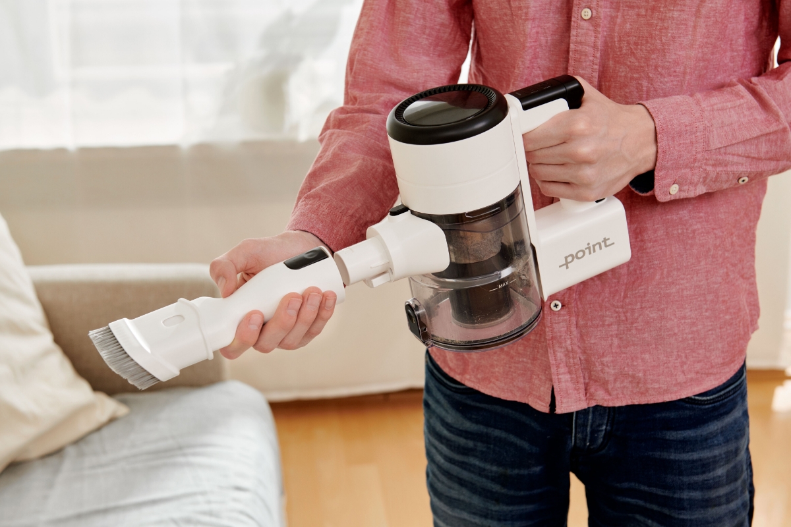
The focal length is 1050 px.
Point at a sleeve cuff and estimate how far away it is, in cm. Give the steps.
Location: (677, 146)
Opposite edges: (676, 198), (677, 95)
Span in the image = √((677 − 676)² + (198 − 95)²) = 103 px
True span ≈ 11.0 cm
Depth = focal length × true span / span in the image = 1050 × 11.0 / 103 = 112.1 cm
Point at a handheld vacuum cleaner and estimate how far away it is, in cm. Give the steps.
Location: (420, 241)
Opposite edges: (108, 363), (614, 197)
Span in the image = √((614 − 108)² + (363 − 197)²) = 533 px
True span ≈ 52.9 cm
Depth = focal length × true span / span in the image = 1050 × 52.9 / 533 = 104.2 cm
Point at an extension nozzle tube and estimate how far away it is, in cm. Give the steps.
Location: (219, 315)
Opposite edges: (129, 355), (335, 265)
Span in the image = √((335 − 129)² + (355 − 265)²) = 225 px
True span ≈ 21.5 cm
Depth = focal length × true span / span in the image = 1050 × 21.5 / 225 = 100.3 cm
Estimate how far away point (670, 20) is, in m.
1.126
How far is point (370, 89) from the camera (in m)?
1.278
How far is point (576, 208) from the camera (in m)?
1.149
